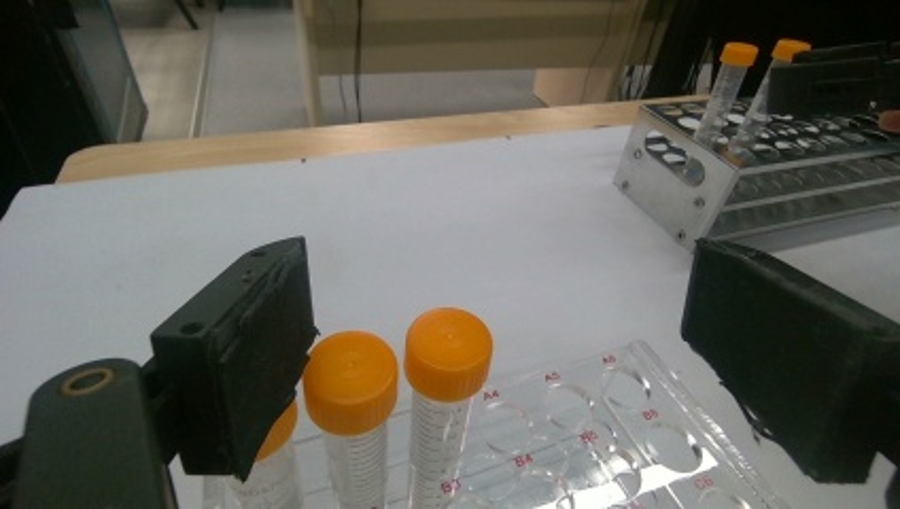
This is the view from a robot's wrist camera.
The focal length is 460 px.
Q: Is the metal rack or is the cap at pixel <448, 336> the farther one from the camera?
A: The metal rack.
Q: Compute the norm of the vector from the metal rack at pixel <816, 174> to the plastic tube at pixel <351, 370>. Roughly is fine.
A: 39cm.
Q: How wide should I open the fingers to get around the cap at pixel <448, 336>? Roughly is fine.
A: 2cm.
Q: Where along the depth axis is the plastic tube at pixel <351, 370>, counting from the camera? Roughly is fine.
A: 10cm.
